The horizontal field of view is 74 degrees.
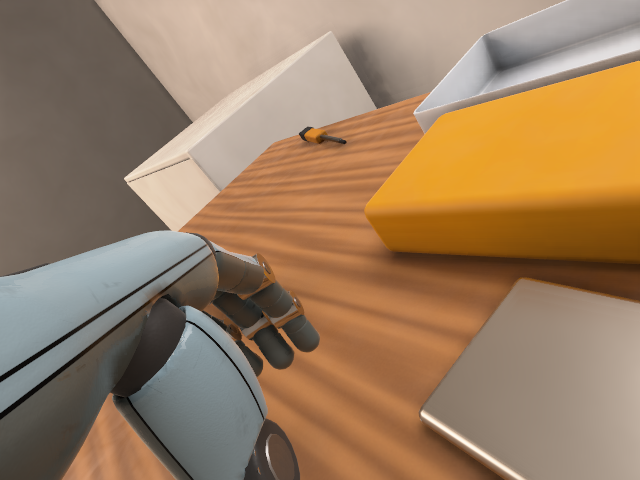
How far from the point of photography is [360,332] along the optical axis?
0.329 metres

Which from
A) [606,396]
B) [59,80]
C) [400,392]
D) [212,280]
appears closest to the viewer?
[212,280]

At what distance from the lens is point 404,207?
32.6cm

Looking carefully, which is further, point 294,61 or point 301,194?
point 294,61

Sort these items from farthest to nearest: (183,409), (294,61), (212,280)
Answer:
(294,61), (212,280), (183,409)

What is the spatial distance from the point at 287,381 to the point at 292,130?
1391 millimetres

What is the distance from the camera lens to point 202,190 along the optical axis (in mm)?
1567

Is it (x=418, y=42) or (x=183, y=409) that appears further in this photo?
(x=418, y=42)

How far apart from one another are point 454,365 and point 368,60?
185.4 centimetres

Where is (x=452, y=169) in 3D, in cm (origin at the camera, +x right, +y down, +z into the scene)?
(10.0, -5.3, 32.2)

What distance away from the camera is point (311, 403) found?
0.301m

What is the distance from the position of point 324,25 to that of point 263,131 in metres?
0.691

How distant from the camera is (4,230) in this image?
9.162 ft

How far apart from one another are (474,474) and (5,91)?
350.1 cm

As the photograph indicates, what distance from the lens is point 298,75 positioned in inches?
64.07

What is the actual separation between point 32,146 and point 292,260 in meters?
3.107

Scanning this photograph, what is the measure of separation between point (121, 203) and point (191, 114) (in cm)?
88.3

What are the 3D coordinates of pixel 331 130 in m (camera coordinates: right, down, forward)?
(0.023, -0.216, 0.842)

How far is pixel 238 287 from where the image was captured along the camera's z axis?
0.185 metres

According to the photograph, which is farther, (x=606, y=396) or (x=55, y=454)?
(x=606, y=396)

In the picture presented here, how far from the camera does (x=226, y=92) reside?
2.819 m

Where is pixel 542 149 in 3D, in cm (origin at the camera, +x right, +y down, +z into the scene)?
(14.3, -5.8, 27.3)

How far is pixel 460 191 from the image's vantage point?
11.49 inches
